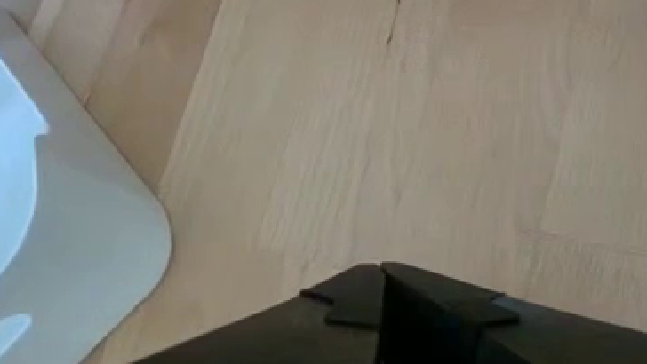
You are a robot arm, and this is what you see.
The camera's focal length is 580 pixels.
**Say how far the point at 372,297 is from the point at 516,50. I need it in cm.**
16.1 centimeters.

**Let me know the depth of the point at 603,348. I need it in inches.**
2.2 inches.

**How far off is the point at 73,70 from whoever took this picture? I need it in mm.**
264 millimeters.

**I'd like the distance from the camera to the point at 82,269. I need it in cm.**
17.5 centimeters.

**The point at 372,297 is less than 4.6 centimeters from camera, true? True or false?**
False.

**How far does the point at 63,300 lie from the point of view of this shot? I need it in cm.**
17.6 centimeters.

